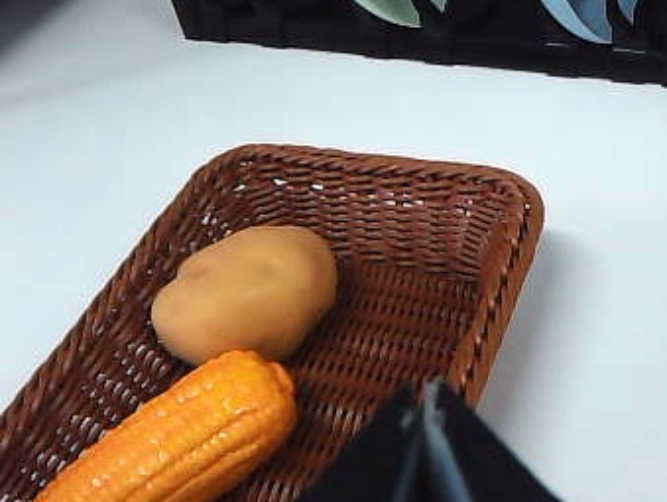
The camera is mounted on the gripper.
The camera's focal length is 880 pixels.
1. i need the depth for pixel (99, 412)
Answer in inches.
16.8in
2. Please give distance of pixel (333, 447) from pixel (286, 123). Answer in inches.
11.3in
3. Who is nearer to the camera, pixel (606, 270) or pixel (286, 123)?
pixel (606, 270)
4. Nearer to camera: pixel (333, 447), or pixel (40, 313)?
pixel (333, 447)
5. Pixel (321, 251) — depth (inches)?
17.1in
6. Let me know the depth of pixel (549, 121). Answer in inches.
22.5in
